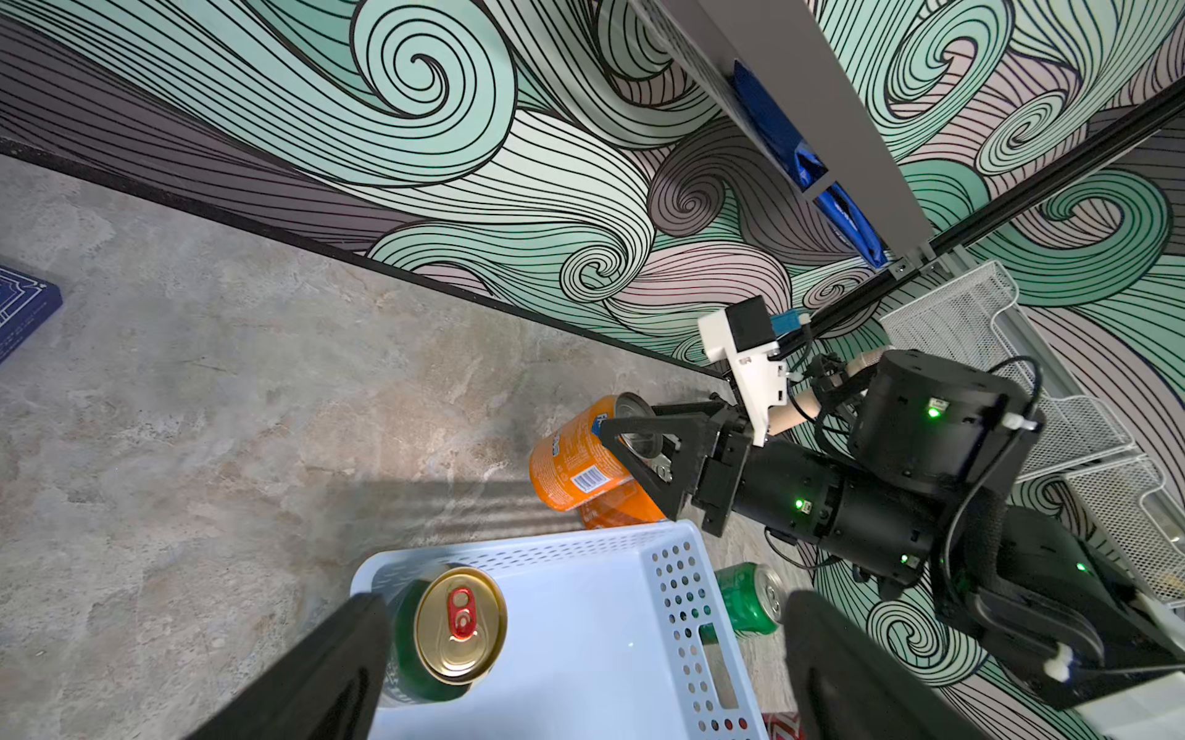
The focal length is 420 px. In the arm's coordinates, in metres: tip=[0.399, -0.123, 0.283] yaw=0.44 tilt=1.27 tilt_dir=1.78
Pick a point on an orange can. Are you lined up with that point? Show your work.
Orange can: at (577, 468)
Spot straight below the gripper: (323, 711)
Gap right in the picture ≈ 0.121 m
Gap up in the picture ≈ 0.155 m
Picture right, in the arm's axes = (cos(yaw), sin(yaw)) = (cos(0.44), sin(0.44)) = (0.905, 0.426)
Picture up, in the arm's axes = (-sin(yaw), cos(yaw)) = (-0.426, 0.905)
Move = gap right × picture right + gap up × picture up = 0.121 × (0.905, 0.426) + 0.155 × (-0.426, 0.905) = (0.043, 0.192) m
Target = tip + move = (0.399, -0.123) + (0.043, 0.192) = (0.442, 0.069) m
Distance to move = √(0.043² + 0.192²) = 0.197 m
Lined up (within 0.02 m)? 0.197 ≥ 0.02, so no
